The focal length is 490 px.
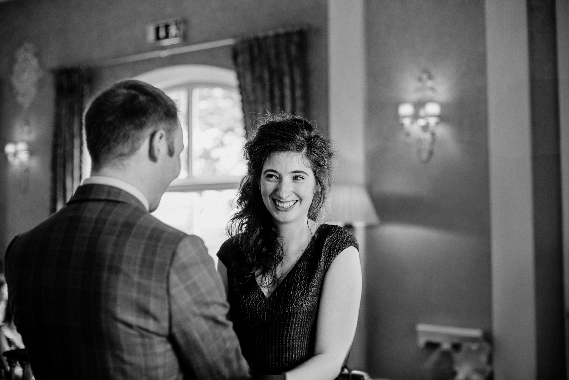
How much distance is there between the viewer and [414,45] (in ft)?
14.2

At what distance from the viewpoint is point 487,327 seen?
395cm

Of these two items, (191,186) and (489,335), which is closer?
(489,335)

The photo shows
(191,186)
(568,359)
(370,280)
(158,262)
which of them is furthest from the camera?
(191,186)

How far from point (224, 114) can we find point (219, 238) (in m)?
1.40

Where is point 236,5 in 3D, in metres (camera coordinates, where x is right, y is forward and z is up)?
(-0.50, 5.18, 1.94)

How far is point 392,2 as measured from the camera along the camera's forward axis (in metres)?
4.41

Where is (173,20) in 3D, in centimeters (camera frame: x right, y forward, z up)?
(-124, 549, 189)

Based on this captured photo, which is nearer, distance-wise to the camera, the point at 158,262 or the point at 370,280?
the point at 158,262

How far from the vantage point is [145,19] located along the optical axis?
5.72m

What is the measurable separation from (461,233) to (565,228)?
746 mm

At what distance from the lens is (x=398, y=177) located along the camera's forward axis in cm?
430

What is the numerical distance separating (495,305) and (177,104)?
343 centimetres

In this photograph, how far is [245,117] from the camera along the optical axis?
16.0 feet

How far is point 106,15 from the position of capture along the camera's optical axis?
19.6ft

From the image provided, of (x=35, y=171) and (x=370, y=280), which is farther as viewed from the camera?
(x=35, y=171)

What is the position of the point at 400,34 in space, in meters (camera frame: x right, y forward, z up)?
(1.03, 4.37, 1.38)

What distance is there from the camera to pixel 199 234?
561 centimetres

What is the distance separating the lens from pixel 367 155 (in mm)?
4449

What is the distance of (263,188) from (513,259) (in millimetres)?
2816

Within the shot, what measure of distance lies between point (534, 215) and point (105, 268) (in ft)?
11.9

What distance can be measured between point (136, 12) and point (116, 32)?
371 mm

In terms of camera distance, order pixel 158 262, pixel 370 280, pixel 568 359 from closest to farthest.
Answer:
pixel 158 262
pixel 568 359
pixel 370 280
